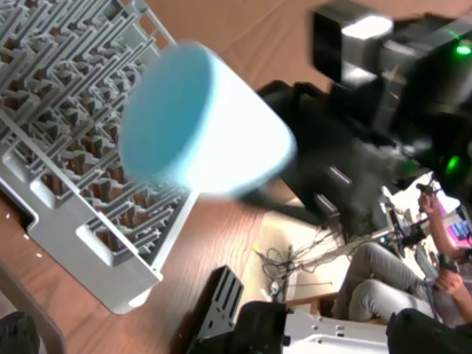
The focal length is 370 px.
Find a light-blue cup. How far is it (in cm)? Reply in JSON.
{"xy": [207, 143], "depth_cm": 17.3}
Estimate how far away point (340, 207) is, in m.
0.230
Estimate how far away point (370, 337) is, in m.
0.445
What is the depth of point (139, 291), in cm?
45.3
